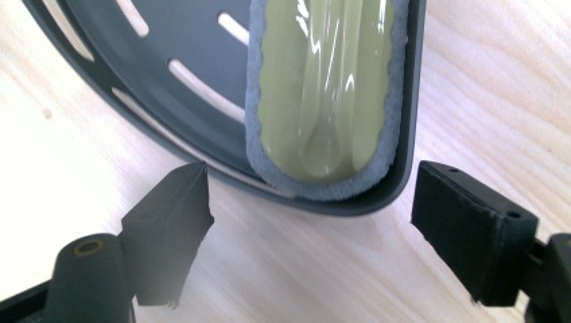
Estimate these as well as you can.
The spot at pixel (57, 217) has a depth from the camera of 0.19 m.
Of the spot at pixel (274, 201) and the spot at pixel (302, 133), the one in front from the camera's view is the spot at pixel (302, 133).
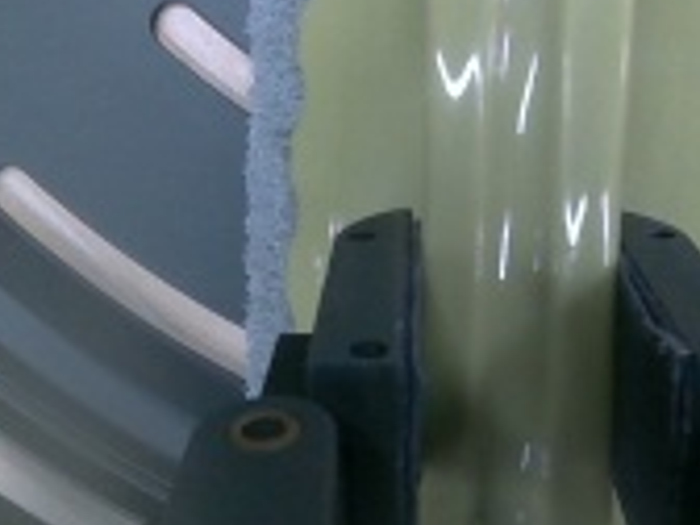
The spot at pixel (227, 102) has a depth from the camera of 0.15 m.
Of the spot at pixel (318, 489) and the spot at pixel (235, 135), the one in front from the camera's view is the spot at pixel (318, 489).
